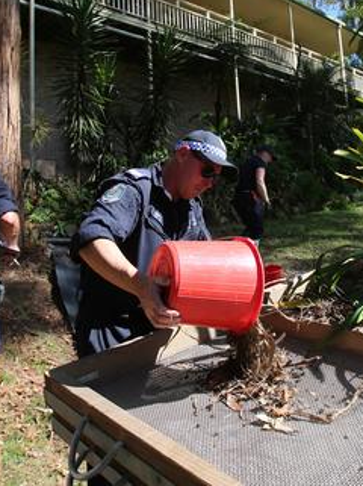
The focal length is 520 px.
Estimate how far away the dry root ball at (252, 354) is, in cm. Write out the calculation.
Edges: (258, 320), (258, 381)
Physical size ≈ 18.6 cm
Size in the image = 381 - 320 = 61 px
Distance from the camera = focal length * physical size / size in the image = 520 * 18.6 / 61 = 158.6 cm
